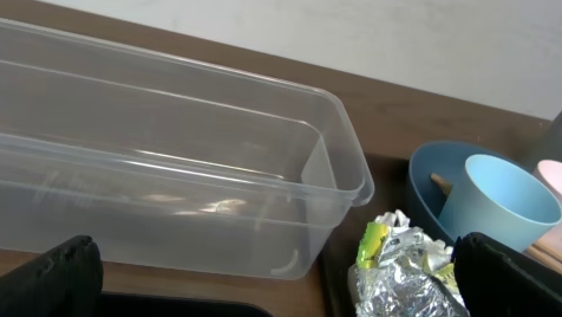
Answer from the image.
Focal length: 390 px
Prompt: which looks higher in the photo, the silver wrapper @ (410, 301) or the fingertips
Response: The fingertips

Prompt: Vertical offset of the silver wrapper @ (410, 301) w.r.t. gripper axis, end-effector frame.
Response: 133 mm down

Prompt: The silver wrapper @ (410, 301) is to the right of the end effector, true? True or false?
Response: True

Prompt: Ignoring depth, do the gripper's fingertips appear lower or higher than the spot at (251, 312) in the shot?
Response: Higher

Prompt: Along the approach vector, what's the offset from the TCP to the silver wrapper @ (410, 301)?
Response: About 93 mm

